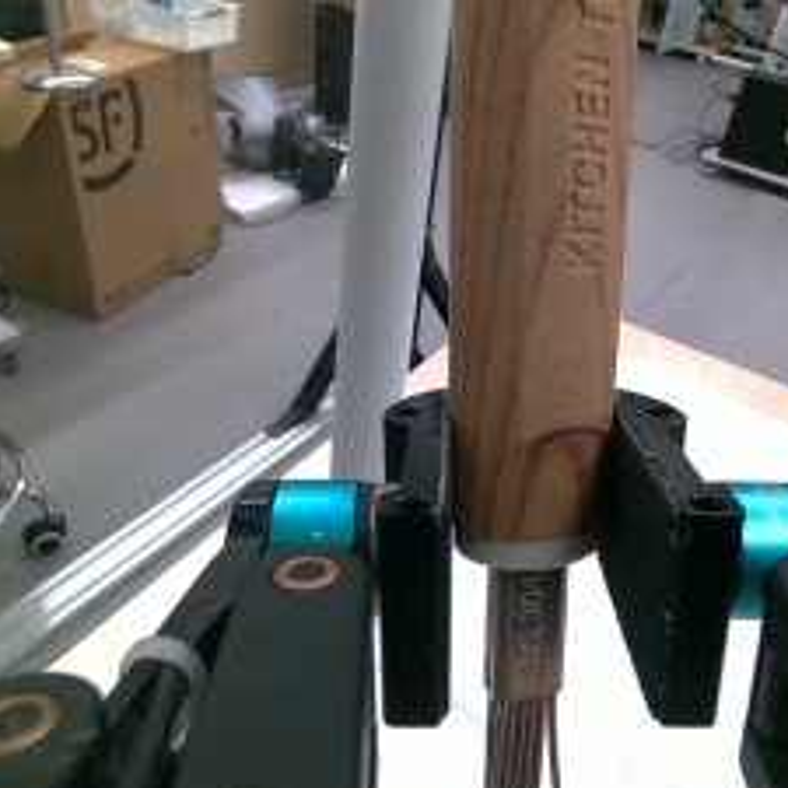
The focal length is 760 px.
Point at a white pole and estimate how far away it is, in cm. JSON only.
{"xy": [401, 36], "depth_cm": 14.6}
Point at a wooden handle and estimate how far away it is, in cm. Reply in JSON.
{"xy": [530, 288], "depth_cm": 7.9}
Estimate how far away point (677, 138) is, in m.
3.38
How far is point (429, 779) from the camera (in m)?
0.39
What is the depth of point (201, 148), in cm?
188.7
